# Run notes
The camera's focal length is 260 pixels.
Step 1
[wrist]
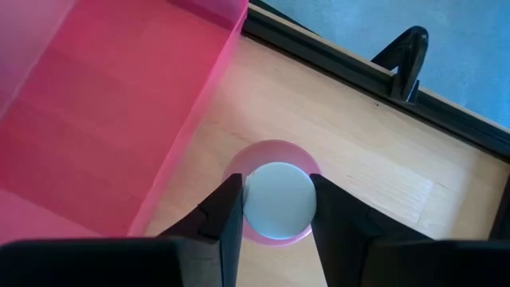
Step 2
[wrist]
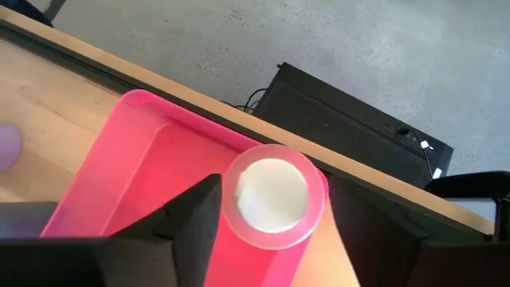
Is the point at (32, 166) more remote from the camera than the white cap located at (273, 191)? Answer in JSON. {"result": true}
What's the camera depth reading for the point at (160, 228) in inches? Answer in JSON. {"result_in": 2.5}
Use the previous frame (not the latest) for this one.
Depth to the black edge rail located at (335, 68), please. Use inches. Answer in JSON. {"result_in": 10.4}
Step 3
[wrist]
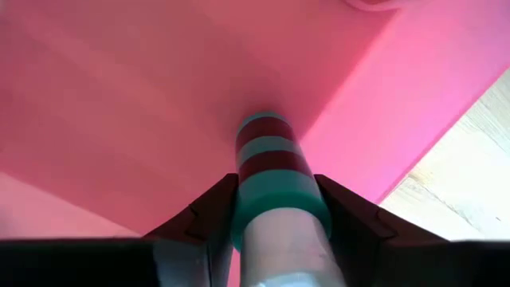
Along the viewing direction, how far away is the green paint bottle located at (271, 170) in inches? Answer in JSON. {"result_in": 3.3}
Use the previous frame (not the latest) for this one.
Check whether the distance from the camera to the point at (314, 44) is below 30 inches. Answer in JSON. {"result": false}
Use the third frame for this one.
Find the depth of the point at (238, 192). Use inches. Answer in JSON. {"result_in": 3.5}
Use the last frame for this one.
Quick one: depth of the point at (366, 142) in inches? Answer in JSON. {"result_in": 6.2}
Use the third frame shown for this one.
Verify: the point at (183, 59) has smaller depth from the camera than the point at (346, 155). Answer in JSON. {"result": true}
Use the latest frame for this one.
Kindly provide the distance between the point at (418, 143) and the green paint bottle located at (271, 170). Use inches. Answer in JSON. {"result_in": 4.7}
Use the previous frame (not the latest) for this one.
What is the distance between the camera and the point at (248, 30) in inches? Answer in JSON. {"result_in": 48.7}
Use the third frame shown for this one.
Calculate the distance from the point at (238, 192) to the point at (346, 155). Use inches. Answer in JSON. {"result_in": 3.7}
